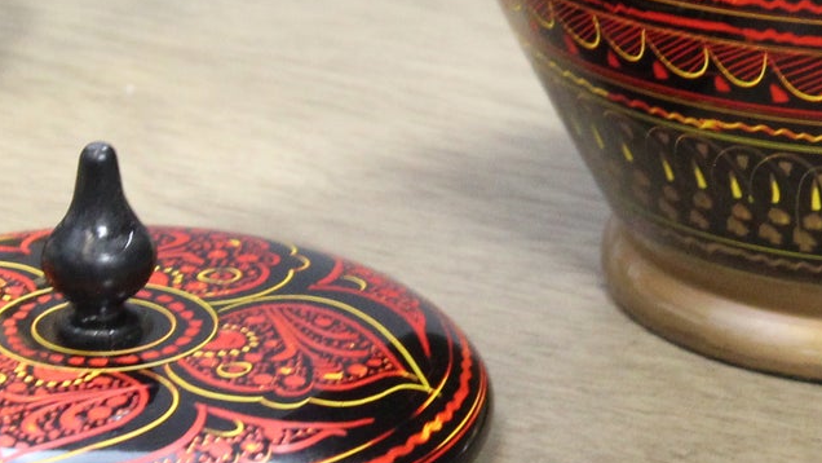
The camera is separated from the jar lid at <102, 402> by 73.1 cm.
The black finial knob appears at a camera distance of 74.2 cm.
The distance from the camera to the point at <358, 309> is 76.6 cm.
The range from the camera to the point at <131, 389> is 73.4 cm.
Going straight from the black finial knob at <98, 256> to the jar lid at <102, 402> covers 2.5 cm.
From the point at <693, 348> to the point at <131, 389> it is 11.6 cm.
